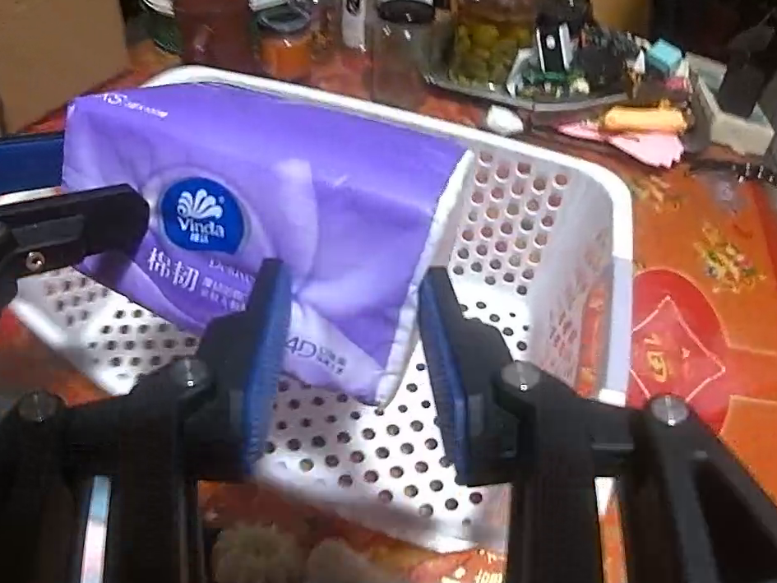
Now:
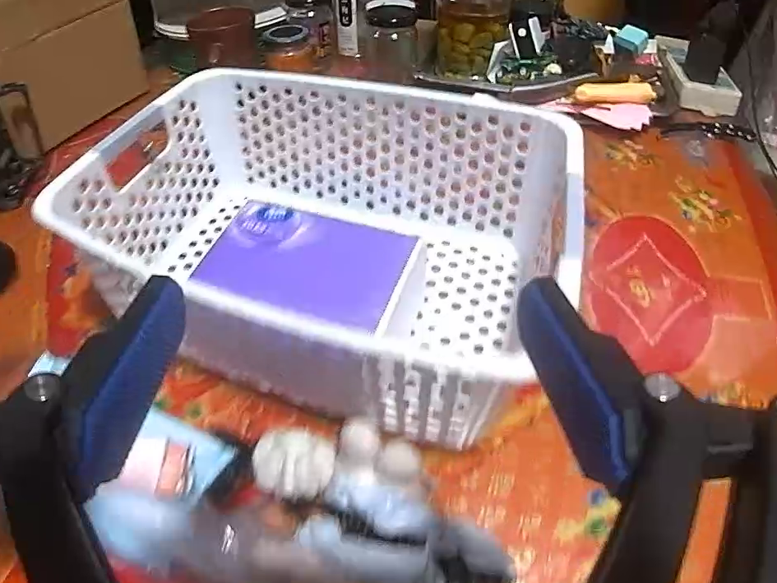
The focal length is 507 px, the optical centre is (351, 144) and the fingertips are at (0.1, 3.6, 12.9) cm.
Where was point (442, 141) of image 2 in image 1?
[459, 183]
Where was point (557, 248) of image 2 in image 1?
[593, 338]
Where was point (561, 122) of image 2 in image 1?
[606, 181]
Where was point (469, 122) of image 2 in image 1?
[494, 166]
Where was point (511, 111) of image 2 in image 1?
[545, 159]
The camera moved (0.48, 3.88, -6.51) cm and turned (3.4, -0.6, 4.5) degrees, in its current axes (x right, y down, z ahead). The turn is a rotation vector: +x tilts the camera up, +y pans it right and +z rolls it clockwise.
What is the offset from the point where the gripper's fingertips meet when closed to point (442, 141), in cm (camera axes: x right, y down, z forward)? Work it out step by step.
Match in image 1: (459, 183)
Lens distortion: small
Without the rotation = (459, 183) rotated by (-3.4, 0.6, -4.5) degrees = (469, 205)
Parallax in y = 205 - 141 = 64 px
Pixels from centre = 205 - 144 = 61 px
Depth = (focal length × move down - pixels from centre × move ahead) / parallax = (507 × 3.88 - 61 × (-6.51)) / 64 = (1967.16 - (-397.11)) / 64 = 2364.27 / 64 = 36.9 cm
Right of the camera = (x - centre x) × depth / focal length = (442 - 351) × 36.9 / 507 = 6.6 cm
Down from the camera = (y - centre y) × depth / focal length = (141 - 144) × 36.9 / 507 = -0.2 cm
From the fingertips = (right, down, depth) - fingertips = (6.6, -0.2, 36.9) - (0.1, 3.6, 12.9) = (6.5, -3.8, 24.0) cm
Between the fingers? no
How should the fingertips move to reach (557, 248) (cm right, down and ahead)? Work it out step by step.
Match in image 1: (593, 338)
Lens distortion: too large to triangulate
Depth by eye ≈ 24.7 cm
Right of the camera ≈ 10.8 cm
Down from the camera ≈ 5.5 cm
From the fingertips = (right, down, depth) - fingertips = (10.8, 5.5, 24.7) - (0.1, 3.6, 12.9) = (10.7, 1.9, 11.8) cm
Between the fingers? no
